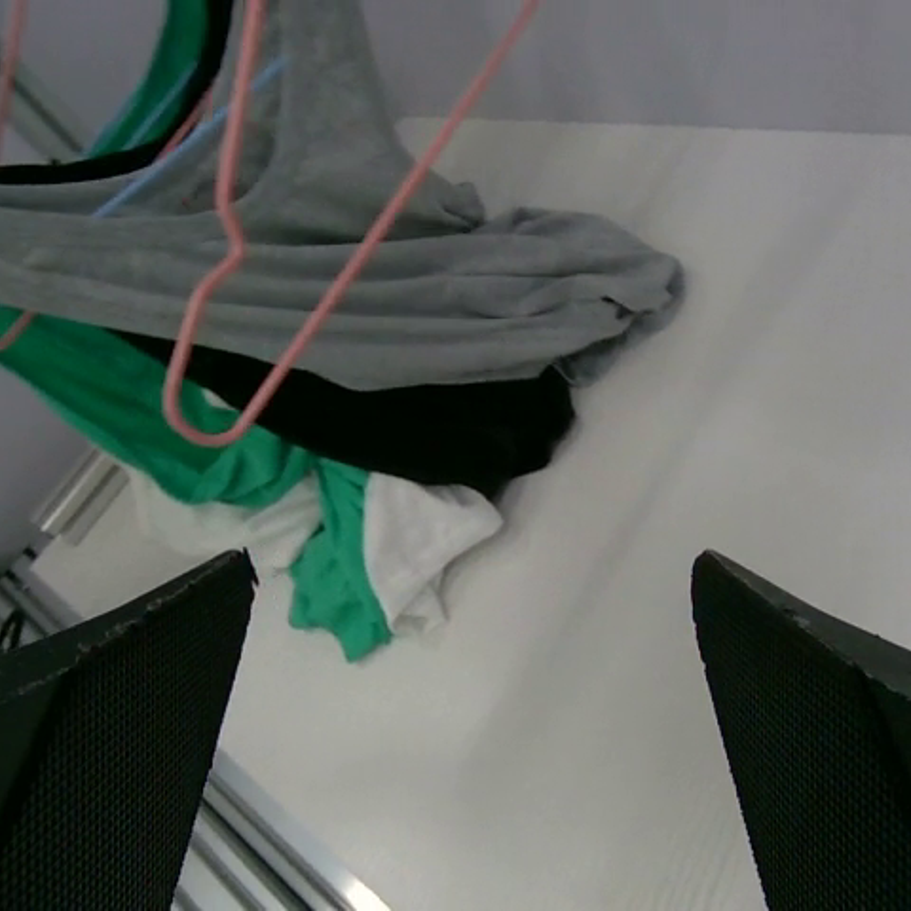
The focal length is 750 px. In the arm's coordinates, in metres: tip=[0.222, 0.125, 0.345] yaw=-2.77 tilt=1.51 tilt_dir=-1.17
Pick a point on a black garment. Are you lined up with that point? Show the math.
Black garment: at (475, 435)
Going straight down, the gripper lands at: (708, 837)
Gap right in the picture ≈ -0.112 m
Gap up in the picture ≈ 0.266 m
Picture right, in the arm's axes = (cos(yaw), sin(yaw)) = (cos(-2.77), sin(-2.77)) = (-0.932, -0.363)
Picture up, in the arm's axes = (-sin(yaw), cos(yaw)) = (0.363, -0.932)
Move = gap right × picture right + gap up × picture up = -0.112 × (-0.932, -0.363) + 0.266 × (0.363, -0.932) = (0.201, -0.207) m
Goal = tip + move = (0.222, 0.125) + (0.201, -0.207) = (0.423, -0.082) m
Distance to move = √(0.201² + (-0.207)²) = 0.289 m
Lined up (within 0.02 m)? 0.289 ≥ 0.02, so no
